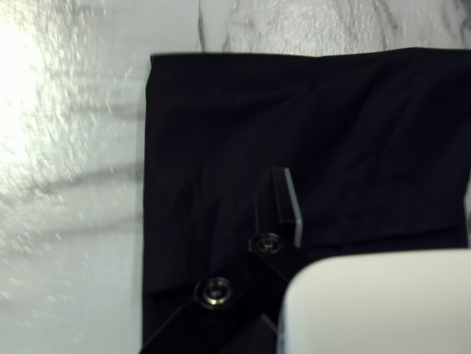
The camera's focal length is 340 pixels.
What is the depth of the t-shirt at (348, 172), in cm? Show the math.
Real size ≈ 25.1 cm
Opposite edges: (144, 179), (470, 169)
Apparent size = sqrt((470 - 144)^2 + (179 - 169)^2) = 326 px
Depth = focal length * real size / apparent size = 340 * 25.1 / 326 = 26.2 cm
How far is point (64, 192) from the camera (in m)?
0.25
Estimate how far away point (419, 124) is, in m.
0.27
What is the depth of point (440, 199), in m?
0.27
